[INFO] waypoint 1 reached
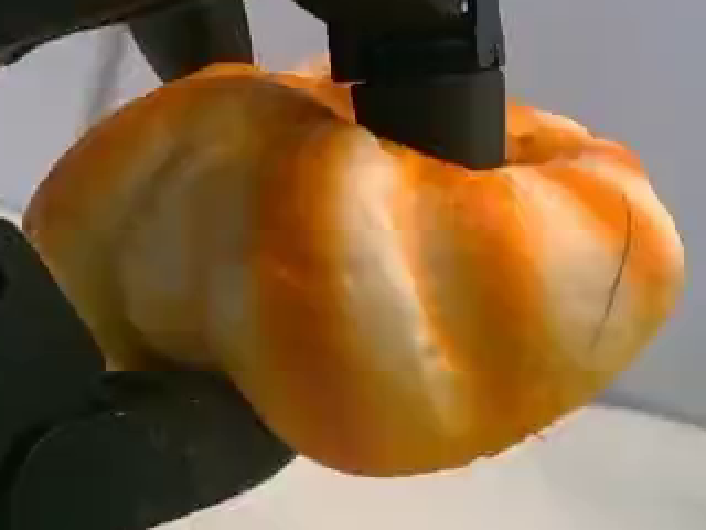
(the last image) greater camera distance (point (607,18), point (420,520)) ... Point (607,18)
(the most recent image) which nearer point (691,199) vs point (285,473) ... Point (285,473)
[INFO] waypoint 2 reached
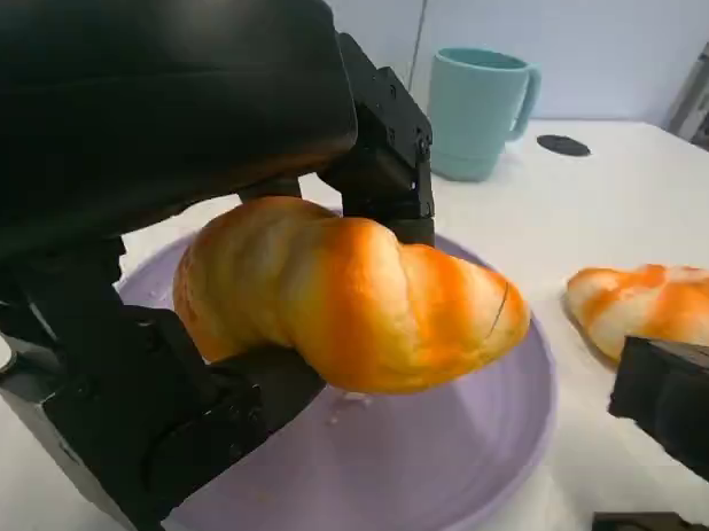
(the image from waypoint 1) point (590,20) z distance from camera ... 44.9 centimeters
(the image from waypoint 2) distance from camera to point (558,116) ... 60.9 centimeters
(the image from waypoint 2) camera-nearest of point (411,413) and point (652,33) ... Point (411,413)
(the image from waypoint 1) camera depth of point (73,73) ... 46.4 centimeters
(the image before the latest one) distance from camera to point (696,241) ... 49.7 centimeters
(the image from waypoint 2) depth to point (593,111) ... 62.0 centimeters
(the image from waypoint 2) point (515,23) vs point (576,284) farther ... Point (515,23)
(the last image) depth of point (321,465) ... 18.0 centimeters
